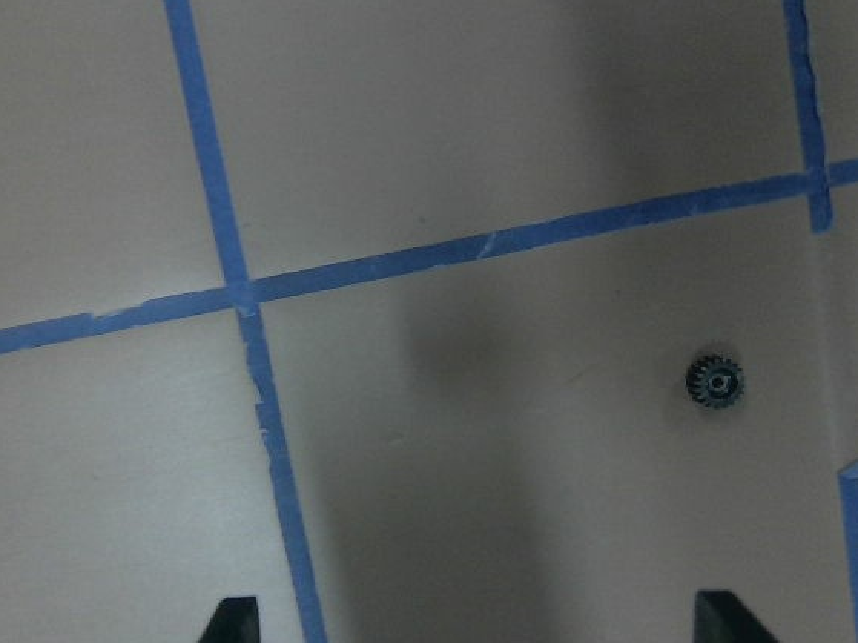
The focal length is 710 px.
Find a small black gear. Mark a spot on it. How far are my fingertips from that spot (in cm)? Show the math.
Where the fingertips would meet: pixel (472, 609), depth ≈ 16.0 cm
Small black gear: pixel (714, 378), depth ≈ 30.0 cm
Forward = object depth - fingertip depth = 30.0 - 16.0 = 14.0 cm
Right of the fingertips ≈ 11.3 cm
Down from the fingertips ≈ -4.7 cm
Distance = sqrt(forward^2 + right^2 + down^2) = sqrt(14.0^2 + 11.3^2 + (-4.7)^2) = 18.6 cm
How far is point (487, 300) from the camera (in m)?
0.298
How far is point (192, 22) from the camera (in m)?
0.284
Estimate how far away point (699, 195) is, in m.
0.294
